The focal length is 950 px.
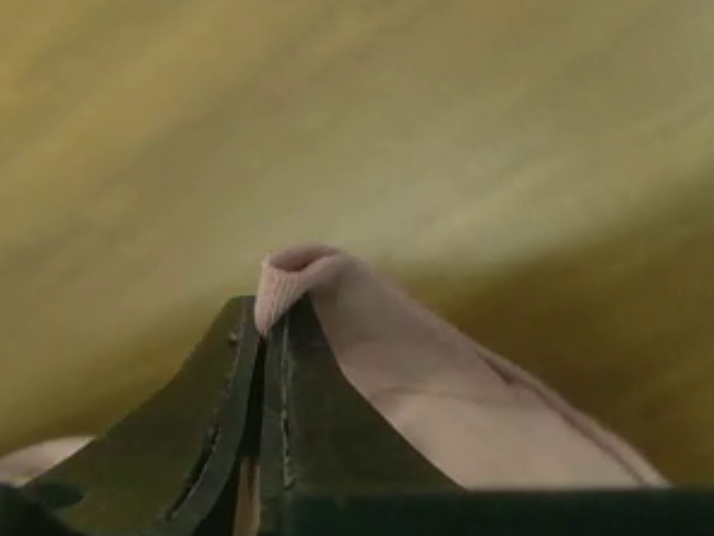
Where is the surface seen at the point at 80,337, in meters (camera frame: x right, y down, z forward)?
(-0.120, 0.030, 0.410)

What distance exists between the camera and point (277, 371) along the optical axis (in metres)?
0.109

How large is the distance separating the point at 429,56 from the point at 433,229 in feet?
0.197

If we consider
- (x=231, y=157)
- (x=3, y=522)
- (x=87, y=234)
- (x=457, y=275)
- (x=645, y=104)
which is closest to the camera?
(x=3, y=522)

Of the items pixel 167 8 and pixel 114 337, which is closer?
pixel 167 8

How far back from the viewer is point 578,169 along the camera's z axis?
0.311 metres

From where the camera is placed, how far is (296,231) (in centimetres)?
35.8

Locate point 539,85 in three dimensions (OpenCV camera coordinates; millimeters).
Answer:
(60, -60, 312)

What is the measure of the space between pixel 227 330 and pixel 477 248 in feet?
0.697

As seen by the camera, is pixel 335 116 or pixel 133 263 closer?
pixel 335 116

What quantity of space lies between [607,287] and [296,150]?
12.2 centimetres

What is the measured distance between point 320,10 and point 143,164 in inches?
3.95

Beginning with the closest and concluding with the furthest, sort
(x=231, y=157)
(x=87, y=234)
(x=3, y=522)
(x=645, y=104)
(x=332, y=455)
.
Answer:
(x=3, y=522) → (x=332, y=455) → (x=645, y=104) → (x=231, y=157) → (x=87, y=234)

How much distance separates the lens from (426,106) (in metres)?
0.329

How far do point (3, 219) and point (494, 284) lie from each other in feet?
0.747

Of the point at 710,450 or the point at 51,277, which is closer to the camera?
the point at 710,450

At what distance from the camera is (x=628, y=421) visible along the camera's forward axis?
315 mm

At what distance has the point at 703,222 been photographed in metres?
0.297

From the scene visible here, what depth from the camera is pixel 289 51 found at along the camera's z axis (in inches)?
13.74

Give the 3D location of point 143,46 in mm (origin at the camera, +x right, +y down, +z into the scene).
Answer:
(-87, -90, 377)

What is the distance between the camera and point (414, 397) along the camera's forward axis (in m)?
0.249

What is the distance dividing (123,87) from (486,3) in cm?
15.5

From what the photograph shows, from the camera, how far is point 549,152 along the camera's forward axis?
1.030 ft
